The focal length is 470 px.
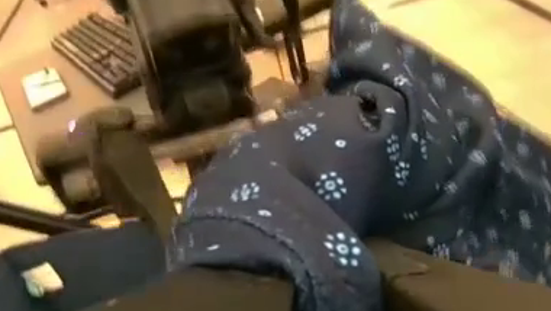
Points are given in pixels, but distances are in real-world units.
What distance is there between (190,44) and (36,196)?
2.336 meters

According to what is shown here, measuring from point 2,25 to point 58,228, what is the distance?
14.915ft

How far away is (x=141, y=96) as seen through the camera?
925 millimetres

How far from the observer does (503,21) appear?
2.744 metres

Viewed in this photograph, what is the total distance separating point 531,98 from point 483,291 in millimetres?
2422

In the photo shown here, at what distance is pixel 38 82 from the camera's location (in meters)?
1.075

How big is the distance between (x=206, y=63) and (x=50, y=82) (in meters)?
0.939

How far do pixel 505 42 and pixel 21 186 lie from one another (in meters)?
2.674

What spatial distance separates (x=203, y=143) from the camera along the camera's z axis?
0.268 metres

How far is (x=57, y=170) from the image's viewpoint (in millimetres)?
255

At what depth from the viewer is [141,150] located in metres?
0.241

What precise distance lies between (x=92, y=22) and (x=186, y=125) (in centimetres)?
115.8

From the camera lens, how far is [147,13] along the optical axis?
234 mm

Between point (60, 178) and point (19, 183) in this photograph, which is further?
point (19, 183)

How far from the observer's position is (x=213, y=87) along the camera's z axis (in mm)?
267

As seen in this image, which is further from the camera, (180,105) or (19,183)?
(19,183)

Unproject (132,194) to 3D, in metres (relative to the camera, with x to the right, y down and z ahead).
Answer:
(-0.073, 0.020, 0.236)

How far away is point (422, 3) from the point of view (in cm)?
310.6

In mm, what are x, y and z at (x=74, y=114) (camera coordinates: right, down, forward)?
(-404, -83, 930)

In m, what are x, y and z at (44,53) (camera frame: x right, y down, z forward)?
(-0.612, -0.269, 1.220)
